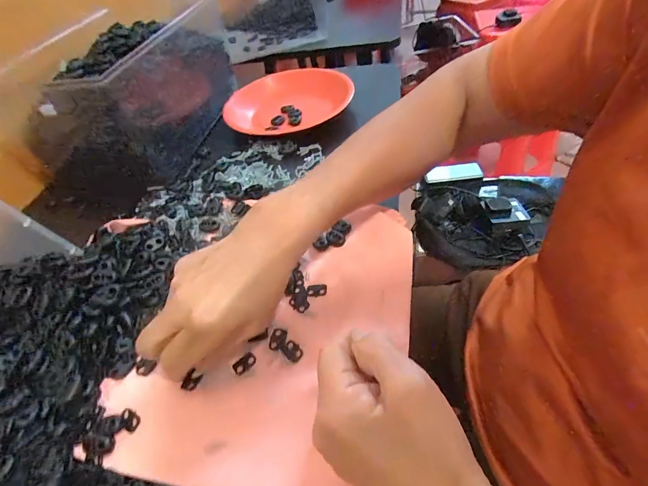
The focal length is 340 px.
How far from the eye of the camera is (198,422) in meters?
0.25

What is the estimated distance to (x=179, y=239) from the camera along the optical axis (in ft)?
1.20

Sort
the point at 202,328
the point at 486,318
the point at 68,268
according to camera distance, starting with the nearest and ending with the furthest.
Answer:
the point at 202,328, the point at 68,268, the point at 486,318

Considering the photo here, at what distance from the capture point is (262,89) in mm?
551

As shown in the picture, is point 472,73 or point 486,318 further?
point 486,318

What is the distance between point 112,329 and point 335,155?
0.24 m

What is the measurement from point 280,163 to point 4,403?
339mm

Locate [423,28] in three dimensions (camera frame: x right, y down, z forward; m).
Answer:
(0.383, -0.818, 1.307)

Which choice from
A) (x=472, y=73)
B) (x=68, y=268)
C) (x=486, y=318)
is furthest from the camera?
(x=486, y=318)

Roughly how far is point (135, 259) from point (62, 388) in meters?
0.12

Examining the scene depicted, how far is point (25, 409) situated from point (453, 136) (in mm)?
401

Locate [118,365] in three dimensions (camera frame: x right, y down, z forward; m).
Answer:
(-0.165, 0.099, 0.285)

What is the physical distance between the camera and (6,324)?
304 millimetres

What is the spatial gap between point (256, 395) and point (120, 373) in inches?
4.54

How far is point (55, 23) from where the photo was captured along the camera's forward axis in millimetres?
789

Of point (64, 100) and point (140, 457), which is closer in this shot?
point (140, 457)

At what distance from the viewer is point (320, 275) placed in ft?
1.05

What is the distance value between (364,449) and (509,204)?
620 millimetres

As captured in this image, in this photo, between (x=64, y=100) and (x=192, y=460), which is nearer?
(x=192, y=460)

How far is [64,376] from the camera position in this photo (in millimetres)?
272

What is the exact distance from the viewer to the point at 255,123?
52.8 cm

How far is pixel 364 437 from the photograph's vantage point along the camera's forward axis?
16.9cm

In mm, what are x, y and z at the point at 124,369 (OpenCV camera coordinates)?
(-161, 103, 284)
